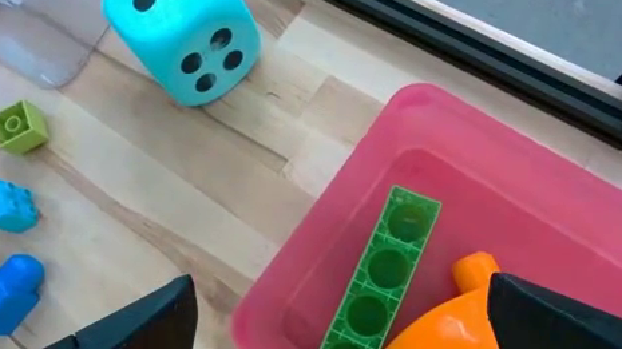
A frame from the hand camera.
Only counting the approach direction, the pink tray at 329,229 is forward of the fingertip plane by 19.3 centimetres.
To face the green block strip at 373,302 head-on, the hand should translate 2.6 centimetres right and 7.7 centimetres down.
The forward offset of the green block strip at 373,302 from the gripper's fingertips along the approach axis is 13.0 centimetres.
